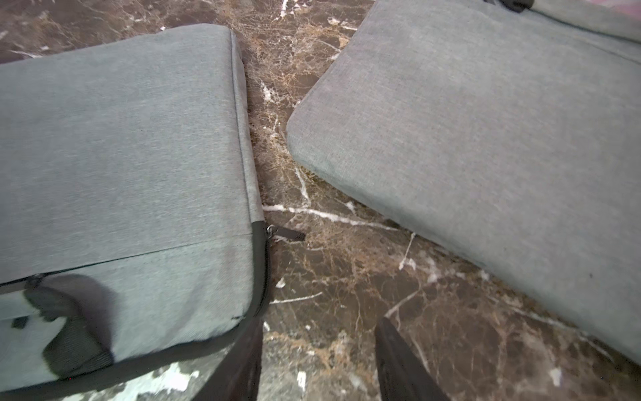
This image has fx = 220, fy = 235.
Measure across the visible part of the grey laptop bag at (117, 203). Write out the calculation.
Real size ≈ 30.1 cm
Edges: (95, 47), (141, 373)
Apparent size = √((141 − 95)² + (373 − 47)²) = 329 px
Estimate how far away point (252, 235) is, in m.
0.18
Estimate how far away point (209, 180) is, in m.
0.19
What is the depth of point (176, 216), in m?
0.18
